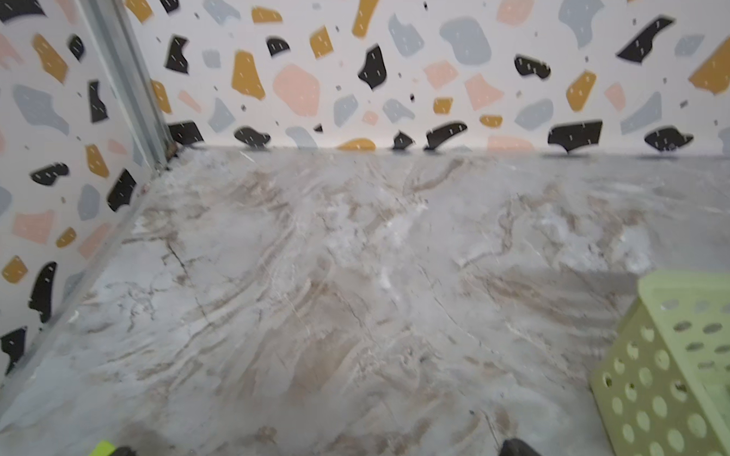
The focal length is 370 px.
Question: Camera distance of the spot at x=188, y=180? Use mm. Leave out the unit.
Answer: 410

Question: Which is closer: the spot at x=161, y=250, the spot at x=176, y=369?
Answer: spot at x=176, y=369

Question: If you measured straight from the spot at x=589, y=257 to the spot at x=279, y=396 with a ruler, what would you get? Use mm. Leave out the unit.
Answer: 280

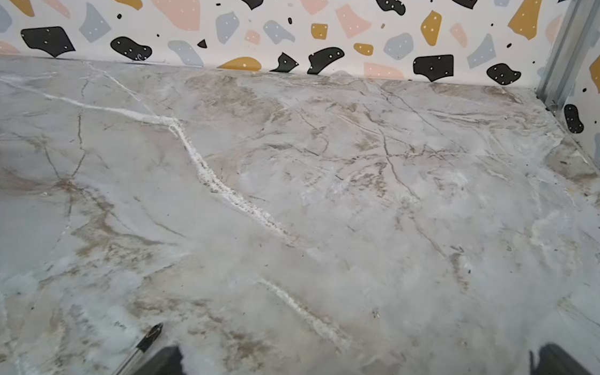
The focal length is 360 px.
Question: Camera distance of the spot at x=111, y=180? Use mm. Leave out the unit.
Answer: 312

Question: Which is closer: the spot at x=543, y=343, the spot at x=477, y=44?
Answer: spot at x=543, y=343

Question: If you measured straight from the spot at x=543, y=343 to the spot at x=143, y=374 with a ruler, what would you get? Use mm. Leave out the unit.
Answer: 214

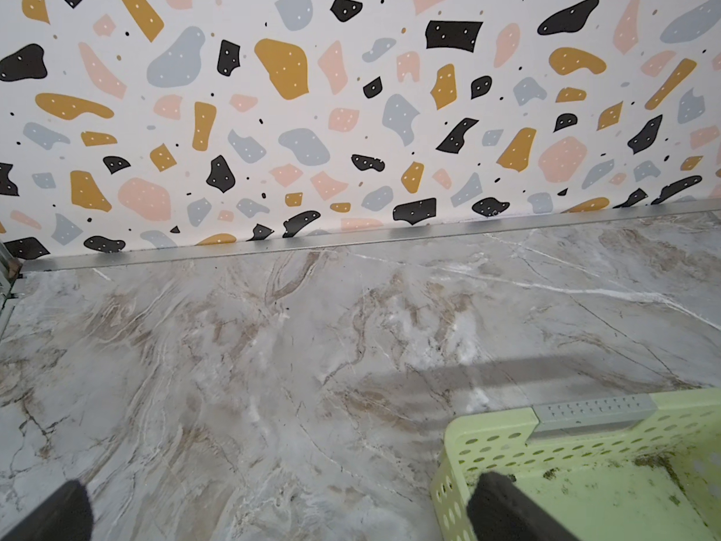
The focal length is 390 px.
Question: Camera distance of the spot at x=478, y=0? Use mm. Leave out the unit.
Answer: 374

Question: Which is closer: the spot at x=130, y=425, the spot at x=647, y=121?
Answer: spot at x=130, y=425

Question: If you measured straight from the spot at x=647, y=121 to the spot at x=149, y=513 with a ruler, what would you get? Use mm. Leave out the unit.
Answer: 628

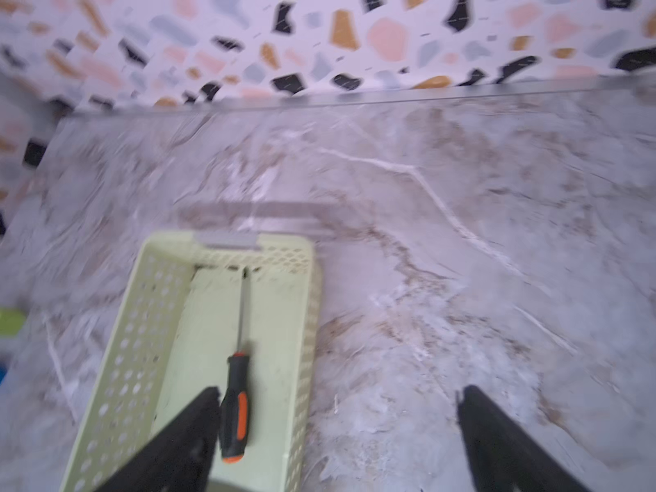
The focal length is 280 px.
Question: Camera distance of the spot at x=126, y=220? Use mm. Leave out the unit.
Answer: 458

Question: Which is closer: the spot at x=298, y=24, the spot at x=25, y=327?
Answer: spot at x=298, y=24

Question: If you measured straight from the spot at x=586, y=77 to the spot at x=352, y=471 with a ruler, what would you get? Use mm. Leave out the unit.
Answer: 555

